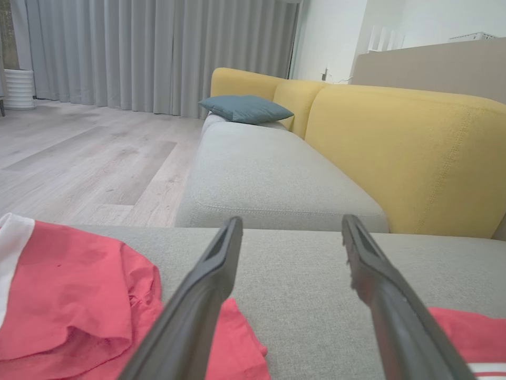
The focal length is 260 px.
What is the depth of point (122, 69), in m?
2.987
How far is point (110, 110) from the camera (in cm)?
301.2
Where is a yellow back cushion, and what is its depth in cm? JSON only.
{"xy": [431, 148], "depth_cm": 65.9}
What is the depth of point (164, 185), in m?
1.396
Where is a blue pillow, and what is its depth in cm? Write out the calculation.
Position in the image: (251, 110)
Opposite edges: (208, 109), (288, 109)
Apparent span = 288 - 208 = 80 px
Physical span ≈ 53.3 cm
Depth = focal length × physical span / apparent span = 260 × 53.3 / 80 = 173.2 cm
